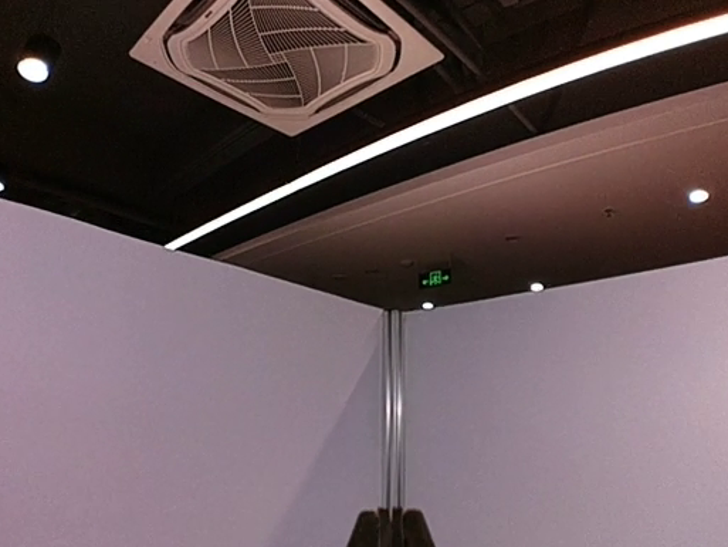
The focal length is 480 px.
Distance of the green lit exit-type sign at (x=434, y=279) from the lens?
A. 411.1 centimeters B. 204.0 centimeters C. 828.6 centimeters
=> A.
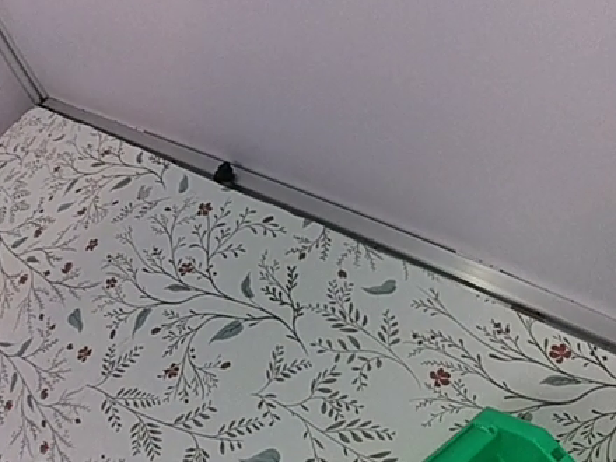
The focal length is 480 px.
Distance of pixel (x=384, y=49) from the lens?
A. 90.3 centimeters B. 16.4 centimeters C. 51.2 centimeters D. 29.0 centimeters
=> D.
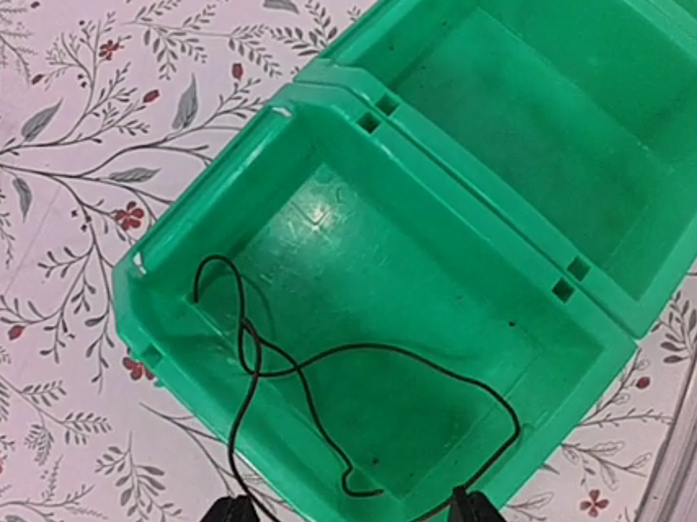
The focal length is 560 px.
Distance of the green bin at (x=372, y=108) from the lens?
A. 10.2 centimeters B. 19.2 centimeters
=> B.
